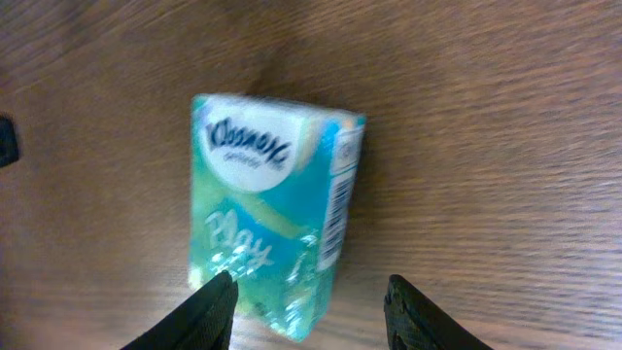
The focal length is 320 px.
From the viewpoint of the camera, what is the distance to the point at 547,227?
3.43 inches

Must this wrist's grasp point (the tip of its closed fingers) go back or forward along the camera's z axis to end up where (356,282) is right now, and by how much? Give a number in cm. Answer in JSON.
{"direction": "forward", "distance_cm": 2.3}

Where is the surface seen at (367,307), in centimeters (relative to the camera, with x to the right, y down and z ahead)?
(2.2, 5.0, 11.8)

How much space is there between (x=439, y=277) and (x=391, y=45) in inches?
3.00

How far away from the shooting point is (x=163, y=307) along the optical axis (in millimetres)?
177

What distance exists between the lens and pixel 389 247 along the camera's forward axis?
0.110 metres

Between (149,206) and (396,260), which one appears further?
(149,206)

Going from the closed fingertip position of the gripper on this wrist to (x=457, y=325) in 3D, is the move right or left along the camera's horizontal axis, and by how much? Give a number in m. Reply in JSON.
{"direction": "right", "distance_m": 0.030}

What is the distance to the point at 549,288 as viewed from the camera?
0.089m

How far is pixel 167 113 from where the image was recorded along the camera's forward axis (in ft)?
0.486

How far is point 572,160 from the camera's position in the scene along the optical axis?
8.2cm

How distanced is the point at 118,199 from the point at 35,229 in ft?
0.380

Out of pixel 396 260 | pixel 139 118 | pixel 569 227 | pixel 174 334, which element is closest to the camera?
pixel 174 334

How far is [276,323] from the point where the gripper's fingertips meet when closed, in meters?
0.021

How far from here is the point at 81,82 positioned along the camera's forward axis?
0.176 meters

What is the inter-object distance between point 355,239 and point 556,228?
6.0 centimetres

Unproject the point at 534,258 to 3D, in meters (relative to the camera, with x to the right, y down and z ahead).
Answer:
(0.065, 0.024, 0.090)

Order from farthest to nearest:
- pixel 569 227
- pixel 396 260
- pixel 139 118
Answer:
pixel 139 118, pixel 396 260, pixel 569 227

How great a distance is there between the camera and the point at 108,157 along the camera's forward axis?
176 mm

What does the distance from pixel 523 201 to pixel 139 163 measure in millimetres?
168

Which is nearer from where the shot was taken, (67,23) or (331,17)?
(331,17)

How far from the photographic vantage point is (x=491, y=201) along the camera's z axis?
9.2 cm

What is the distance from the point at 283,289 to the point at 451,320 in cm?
5.2

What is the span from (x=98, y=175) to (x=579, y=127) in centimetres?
21.9

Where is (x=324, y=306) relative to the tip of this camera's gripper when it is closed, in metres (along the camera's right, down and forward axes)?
(0.006, 0.012, 0.017)

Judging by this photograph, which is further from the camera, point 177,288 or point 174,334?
point 177,288

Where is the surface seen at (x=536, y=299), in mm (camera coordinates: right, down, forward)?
(67, 37, 92)
